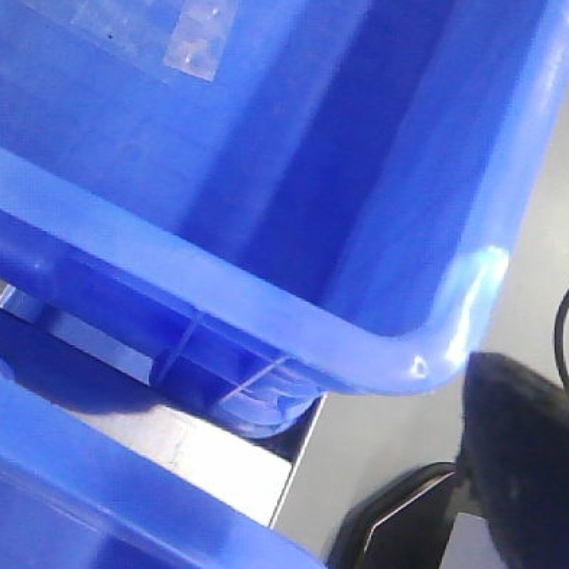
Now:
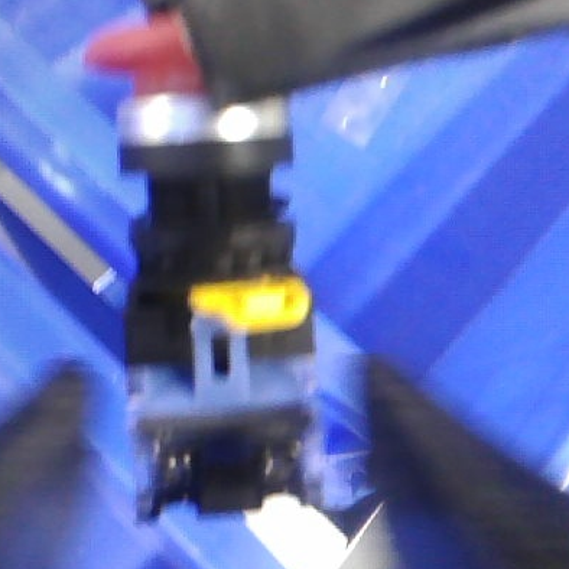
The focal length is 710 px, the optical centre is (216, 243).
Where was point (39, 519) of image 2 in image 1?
on the gripper
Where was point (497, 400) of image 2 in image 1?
[384, 280]
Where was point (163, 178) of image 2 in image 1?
moved
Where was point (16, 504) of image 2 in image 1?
on the gripper
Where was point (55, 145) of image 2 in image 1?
out of view
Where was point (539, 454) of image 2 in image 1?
[423, 311]
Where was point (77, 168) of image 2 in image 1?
out of view
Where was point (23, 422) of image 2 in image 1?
on the gripper
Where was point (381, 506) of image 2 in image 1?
on the gripper
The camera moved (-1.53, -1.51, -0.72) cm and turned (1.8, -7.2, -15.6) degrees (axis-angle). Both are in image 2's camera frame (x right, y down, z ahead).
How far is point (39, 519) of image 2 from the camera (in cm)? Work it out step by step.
Match in image 1: it moves with the camera, so can't triangulate
Estimated depth ≈ 7.0 cm
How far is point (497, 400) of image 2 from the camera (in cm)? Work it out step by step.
Match in image 1: (384, 280)
Lens distortion: small
With the camera's turn undone = (384, 280) rotated by (-1.8, 7.2, 15.6) degrees = (461, 362)
Shift in y = 362 - 400 = -38 px
Pixels from centre = 362 - 243 = 119 px
Depth = (focal length · move down - pixels from centre · move ahead) / shift = (710 · (-1.51) - 119 · (-0.72)) / (-38) = (-1072.1 - (-85.68)) / (-38) = -986.42 / (-38) = 26.0 cm
